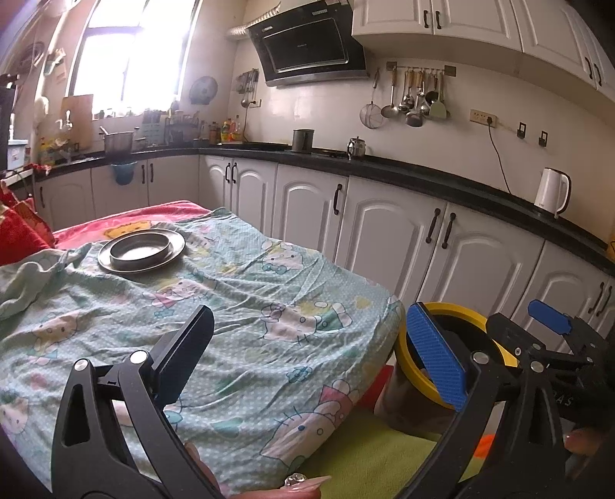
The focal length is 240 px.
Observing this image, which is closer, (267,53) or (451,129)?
(451,129)

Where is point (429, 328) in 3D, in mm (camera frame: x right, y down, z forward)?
(53, 36, 88)

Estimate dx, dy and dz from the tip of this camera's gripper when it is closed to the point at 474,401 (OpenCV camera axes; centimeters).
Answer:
(4.9, 1.1, -8.6)

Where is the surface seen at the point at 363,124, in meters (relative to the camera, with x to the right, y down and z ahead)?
(0.356, -0.756, 1.328)

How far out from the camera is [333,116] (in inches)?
56.81

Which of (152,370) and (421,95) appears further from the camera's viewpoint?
(421,95)

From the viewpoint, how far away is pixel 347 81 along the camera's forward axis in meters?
1.29

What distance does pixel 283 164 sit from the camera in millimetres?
1094

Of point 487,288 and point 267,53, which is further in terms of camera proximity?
point 267,53

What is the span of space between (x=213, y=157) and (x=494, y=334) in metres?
1.69

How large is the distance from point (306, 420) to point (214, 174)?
1594 mm

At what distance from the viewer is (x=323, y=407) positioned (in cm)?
19.5

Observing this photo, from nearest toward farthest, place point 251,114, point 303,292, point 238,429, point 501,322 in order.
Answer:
point 501,322, point 238,429, point 303,292, point 251,114

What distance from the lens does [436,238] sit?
74.1cm

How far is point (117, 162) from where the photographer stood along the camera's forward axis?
1.08 m

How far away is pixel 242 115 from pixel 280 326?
220.6cm

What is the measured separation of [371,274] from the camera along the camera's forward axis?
0.95 metres

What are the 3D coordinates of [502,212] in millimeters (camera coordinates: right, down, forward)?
(618, -100, 557)

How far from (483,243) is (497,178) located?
2.029 feet

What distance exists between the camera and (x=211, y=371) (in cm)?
21.3

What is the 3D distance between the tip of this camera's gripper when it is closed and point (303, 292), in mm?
252

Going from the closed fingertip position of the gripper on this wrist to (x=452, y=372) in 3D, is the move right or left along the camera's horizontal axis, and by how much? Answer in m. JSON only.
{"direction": "right", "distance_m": 0.053}

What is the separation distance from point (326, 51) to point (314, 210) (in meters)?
1.11

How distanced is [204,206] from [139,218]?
3.695 ft

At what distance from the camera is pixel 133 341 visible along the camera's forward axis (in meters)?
0.21

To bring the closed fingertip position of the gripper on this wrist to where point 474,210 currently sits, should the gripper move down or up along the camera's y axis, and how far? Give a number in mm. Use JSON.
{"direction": "up", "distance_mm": 147}

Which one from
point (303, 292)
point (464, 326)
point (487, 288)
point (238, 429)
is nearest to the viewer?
point (238, 429)
